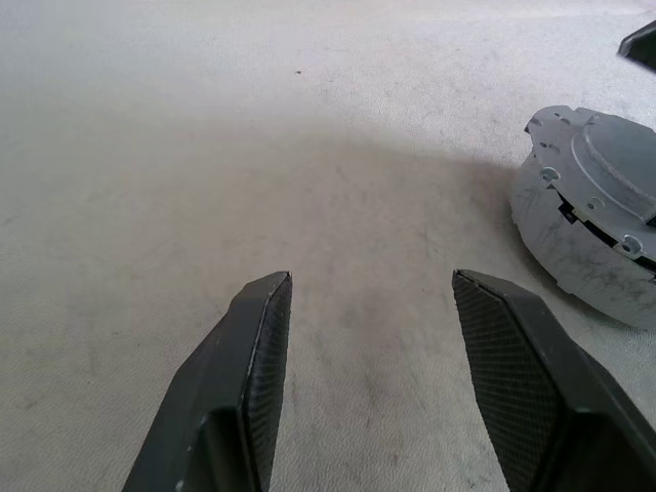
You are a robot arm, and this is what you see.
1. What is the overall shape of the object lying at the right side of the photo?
It is a thick, round cylinder.
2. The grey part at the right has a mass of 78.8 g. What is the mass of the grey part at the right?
78.8 g
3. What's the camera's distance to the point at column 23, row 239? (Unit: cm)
11.4 cm.
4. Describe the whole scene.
Two dark gripper fingers reach in from the bottom of the view over a pale, lightly textured surface. A grey, round mechanical part with holes around its rim sits at the right, partly cut off by the edge. A small piece of another dark object shows near the upper right corner, and the rest of the surface is mostly empty.
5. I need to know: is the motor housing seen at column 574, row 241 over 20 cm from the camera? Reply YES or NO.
NO.
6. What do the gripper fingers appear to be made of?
They appear to be made of black plastic.
